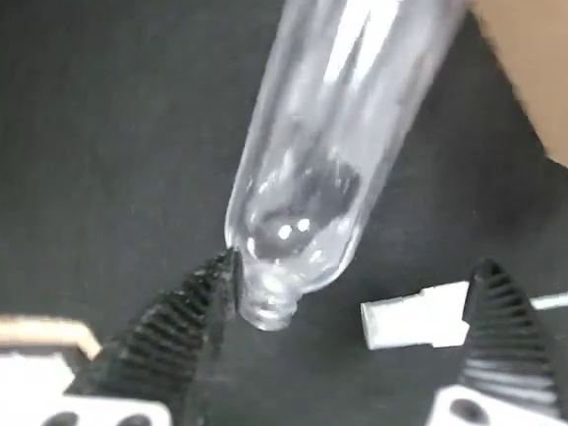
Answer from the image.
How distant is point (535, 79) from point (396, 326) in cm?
9.9 cm
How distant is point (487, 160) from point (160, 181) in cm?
12.0 cm
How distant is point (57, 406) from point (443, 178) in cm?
14.0 cm
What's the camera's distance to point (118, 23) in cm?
13.8 cm
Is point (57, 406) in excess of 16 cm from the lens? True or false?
false
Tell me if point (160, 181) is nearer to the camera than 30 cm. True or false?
true
